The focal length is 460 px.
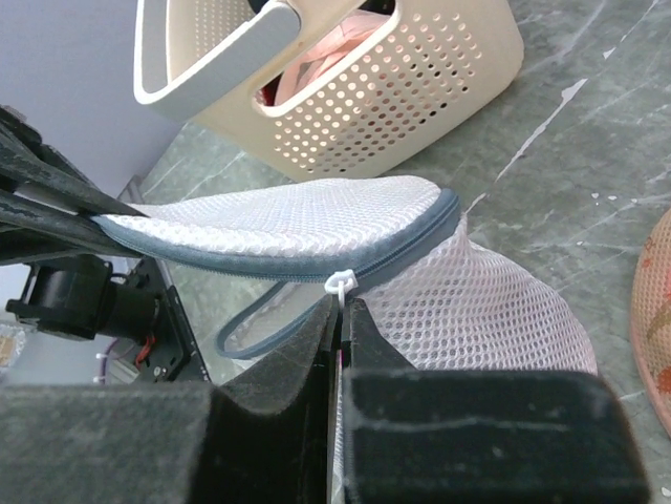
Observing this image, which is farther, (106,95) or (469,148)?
(106,95)

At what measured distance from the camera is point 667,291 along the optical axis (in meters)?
0.229

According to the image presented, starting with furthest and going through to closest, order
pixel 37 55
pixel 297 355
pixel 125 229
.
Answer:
pixel 37 55
pixel 125 229
pixel 297 355

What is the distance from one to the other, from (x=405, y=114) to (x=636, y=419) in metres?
0.258

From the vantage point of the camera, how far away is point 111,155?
738 mm

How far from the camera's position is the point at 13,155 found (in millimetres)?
150

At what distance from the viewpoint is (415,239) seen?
0.511 ft

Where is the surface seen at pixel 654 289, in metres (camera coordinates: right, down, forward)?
(0.174, 0.020, 0.236)

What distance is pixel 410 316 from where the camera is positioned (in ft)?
0.505

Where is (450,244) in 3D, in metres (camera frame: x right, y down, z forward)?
(0.042, -0.003, 0.163)

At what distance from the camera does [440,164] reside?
1.284 ft

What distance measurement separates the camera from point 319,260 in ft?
0.484

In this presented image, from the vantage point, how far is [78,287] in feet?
1.572

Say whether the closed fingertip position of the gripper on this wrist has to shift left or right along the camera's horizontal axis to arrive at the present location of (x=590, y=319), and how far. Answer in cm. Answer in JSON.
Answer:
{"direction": "right", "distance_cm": 15.8}

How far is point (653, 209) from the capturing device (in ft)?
0.902

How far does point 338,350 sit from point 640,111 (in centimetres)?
31.0

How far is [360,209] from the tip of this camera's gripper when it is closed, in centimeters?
4.6

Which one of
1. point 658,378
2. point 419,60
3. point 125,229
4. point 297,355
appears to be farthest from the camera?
point 419,60

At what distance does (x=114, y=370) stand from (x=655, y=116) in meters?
0.630

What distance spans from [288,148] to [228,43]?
0.111m

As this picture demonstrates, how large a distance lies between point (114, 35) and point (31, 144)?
0.538 m

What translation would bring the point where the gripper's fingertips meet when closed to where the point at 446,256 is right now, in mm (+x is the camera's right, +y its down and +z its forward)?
(37, -16, 12)

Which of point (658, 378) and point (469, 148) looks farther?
point (469, 148)

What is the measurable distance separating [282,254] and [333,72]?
7.83 inches

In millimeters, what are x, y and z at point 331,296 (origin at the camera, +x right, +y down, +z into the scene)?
(-1, 13, 137)

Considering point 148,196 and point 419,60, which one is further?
point 148,196

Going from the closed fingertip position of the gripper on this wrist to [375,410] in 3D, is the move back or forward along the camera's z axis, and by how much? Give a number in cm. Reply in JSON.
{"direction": "back", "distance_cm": 11.8}
